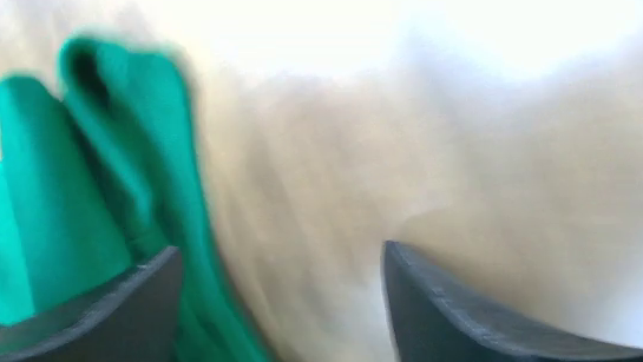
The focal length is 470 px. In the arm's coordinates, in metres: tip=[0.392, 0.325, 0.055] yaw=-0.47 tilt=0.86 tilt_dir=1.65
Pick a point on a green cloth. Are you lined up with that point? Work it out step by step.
Green cloth: pixel (94, 186)
Spot straight below the gripper: (317, 236)
Gap right in the picture ≈ -0.095 m
Gap up in the picture ≈ 0.015 m
Picture right, in the arm's axes = (cos(yaw), sin(yaw)) = (cos(-0.47), sin(-0.47)) = (0.892, -0.453)
Picture up, in the arm's axes = (-sin(yaw), cos(yaw)) = (0.453, 0.892)
Move = gap right × picture right + gap up × picture up = -0.095 × (0.892, -0.453) + 0.015 × (0.453, 0.892) = (-0.078, 0.056) m
New position = tip + move = (0.392, 0.325) + (-0.078, 0.056) = (0.314, 0.381) m
Length of the move = √((-0.078)² + 0.056²) = 0.096 m
Lined up (within 0.02 m)? 0.096 ≥ 0.02, so no
